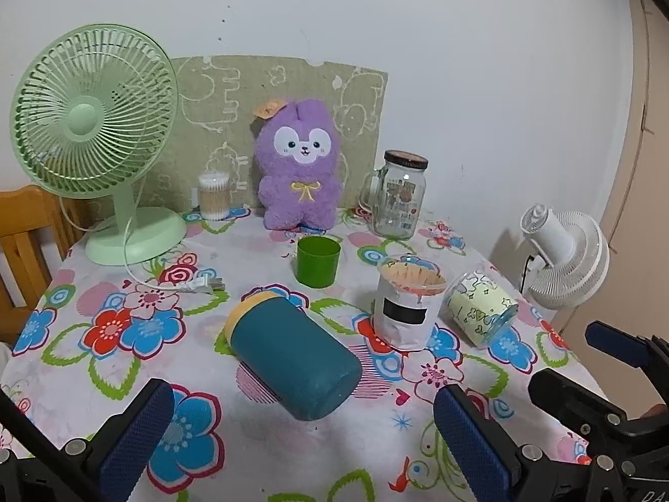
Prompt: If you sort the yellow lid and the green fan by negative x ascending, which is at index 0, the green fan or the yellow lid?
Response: the yellow lid

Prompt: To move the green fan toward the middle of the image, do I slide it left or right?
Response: right

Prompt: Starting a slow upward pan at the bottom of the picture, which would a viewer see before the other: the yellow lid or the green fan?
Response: the yellow lid

